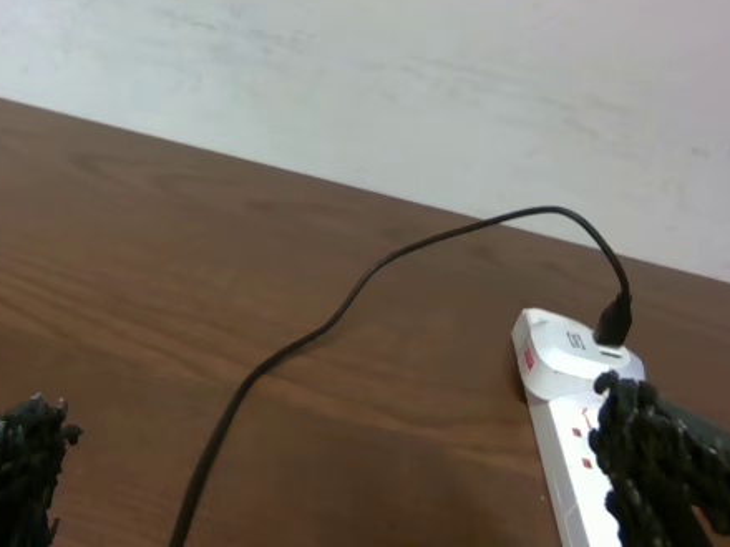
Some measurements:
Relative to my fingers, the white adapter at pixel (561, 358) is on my right.
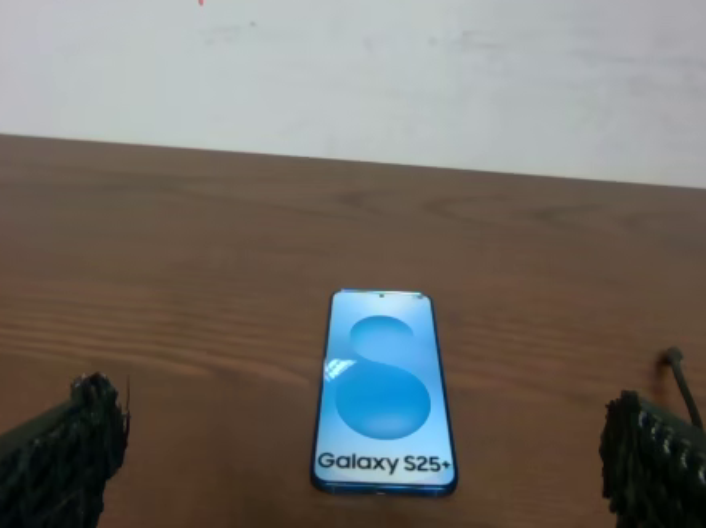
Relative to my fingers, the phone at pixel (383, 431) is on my right.
